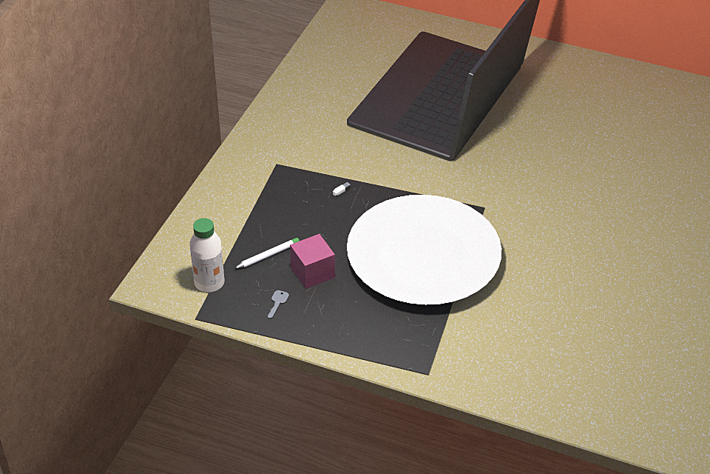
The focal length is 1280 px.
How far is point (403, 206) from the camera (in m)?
2.06
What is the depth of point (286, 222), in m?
2.06
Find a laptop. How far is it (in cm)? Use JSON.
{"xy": [438, 85], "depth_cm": 230.1}
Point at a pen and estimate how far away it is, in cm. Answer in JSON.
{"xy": [267, 254], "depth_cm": 199.8}
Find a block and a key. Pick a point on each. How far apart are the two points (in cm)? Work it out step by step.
Block: pixel (312, 261), depth ≈ 193.0 cm
Key: pixel (278, 301), depth ≈ 193.6 cm
Difference in the image plane ≈ 7.9 cm
Depth difference = 193.6 − 193.0 = 0.6 cm
Total distance = √(difference in the image plane² + depth difference²) = √(7.9² + 0.6²) = 7.9 cm
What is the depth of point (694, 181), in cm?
214.1
